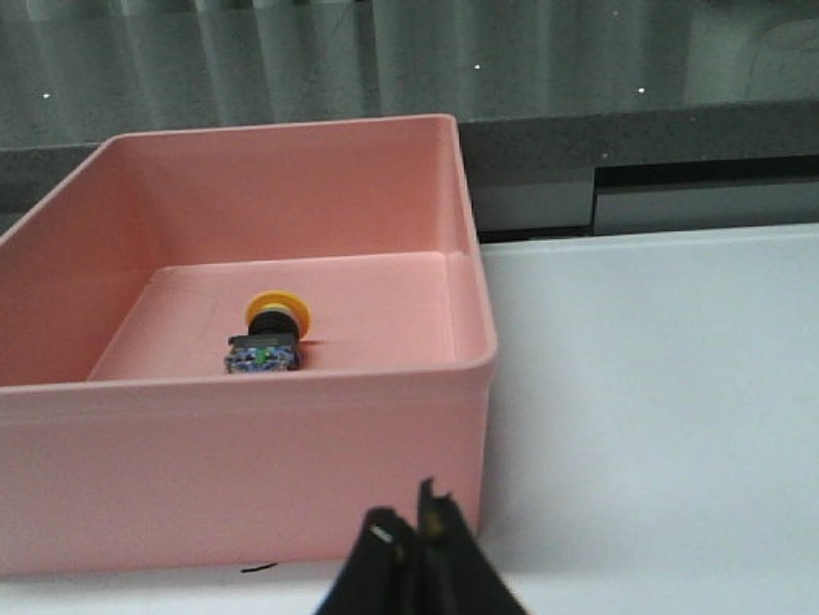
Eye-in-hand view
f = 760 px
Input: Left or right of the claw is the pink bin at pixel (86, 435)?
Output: left
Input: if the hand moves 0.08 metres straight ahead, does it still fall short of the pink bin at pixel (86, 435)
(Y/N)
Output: Y
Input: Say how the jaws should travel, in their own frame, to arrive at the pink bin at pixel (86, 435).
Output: left: 0.119 metres; down: 0.055 metres; forward: 0.154 metres
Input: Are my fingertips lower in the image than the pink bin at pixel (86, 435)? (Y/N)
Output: Y
